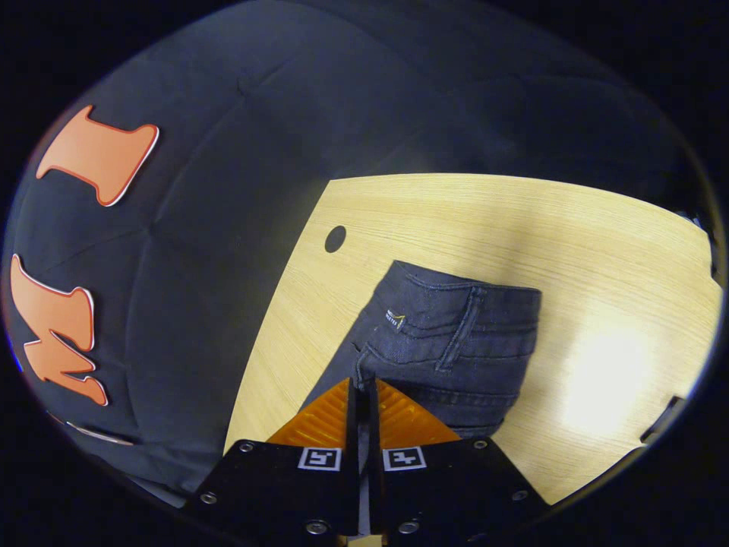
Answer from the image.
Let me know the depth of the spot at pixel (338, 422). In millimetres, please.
86
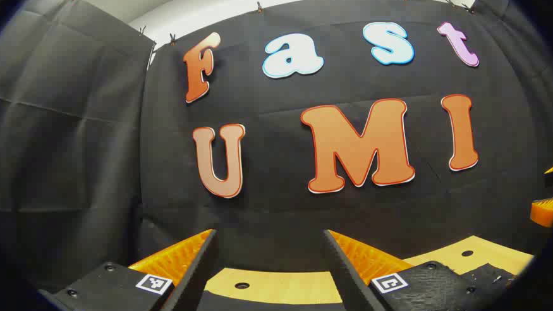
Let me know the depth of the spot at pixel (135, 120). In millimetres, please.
737
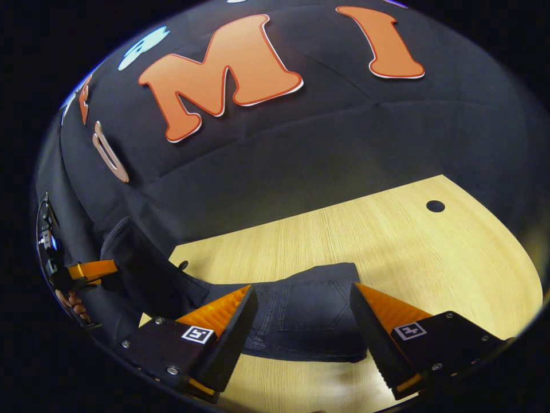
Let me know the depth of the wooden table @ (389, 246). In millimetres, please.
329
